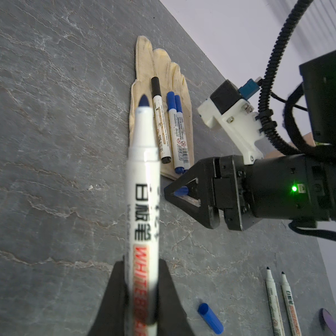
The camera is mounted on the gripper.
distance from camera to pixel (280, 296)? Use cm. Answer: The camera is 40.8 centimeters from pixel (280, 296).
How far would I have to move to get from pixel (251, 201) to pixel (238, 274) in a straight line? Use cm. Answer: About 18.8 centimeters, straight-line.
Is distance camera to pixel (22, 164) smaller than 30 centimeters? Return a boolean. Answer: true
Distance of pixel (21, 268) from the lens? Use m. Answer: I'd estimate 0.128 meters.
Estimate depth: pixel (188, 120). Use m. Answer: 0.359 meters from the camera.
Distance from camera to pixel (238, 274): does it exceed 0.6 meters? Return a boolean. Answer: false
